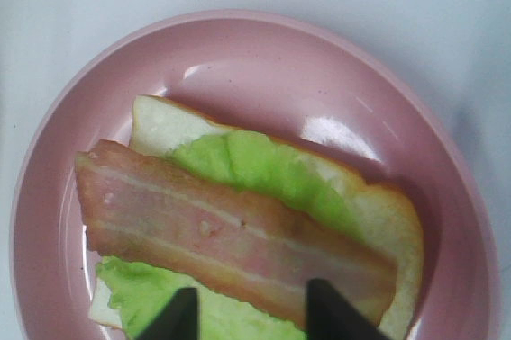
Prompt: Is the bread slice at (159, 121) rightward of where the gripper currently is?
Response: no

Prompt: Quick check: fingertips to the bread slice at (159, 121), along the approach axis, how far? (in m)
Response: 0.093 meters

